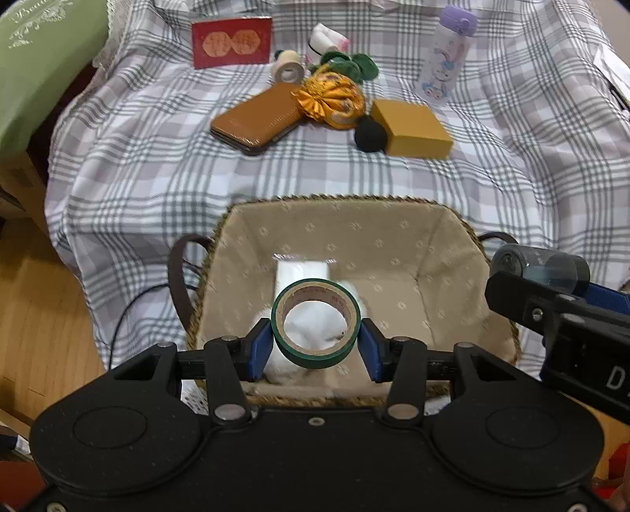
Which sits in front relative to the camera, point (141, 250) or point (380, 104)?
point (141, 250)
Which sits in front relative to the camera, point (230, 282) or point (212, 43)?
point (230, 282)
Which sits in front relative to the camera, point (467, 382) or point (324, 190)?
point (467, 382)
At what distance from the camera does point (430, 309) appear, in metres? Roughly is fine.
0.29 m
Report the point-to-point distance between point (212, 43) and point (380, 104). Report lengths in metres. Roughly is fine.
0.31 m
